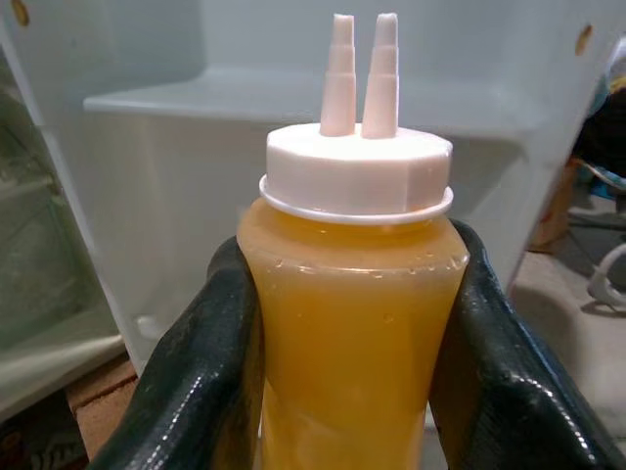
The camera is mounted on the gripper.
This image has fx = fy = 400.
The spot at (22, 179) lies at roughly 47.2 centimetres from the camera.
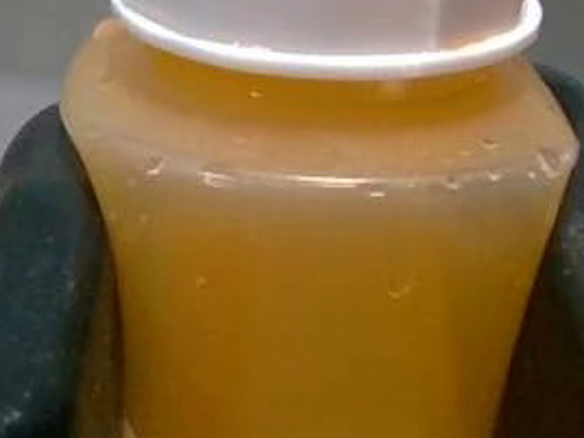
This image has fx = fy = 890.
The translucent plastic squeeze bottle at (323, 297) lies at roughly 6.4 centimetres from the camera.
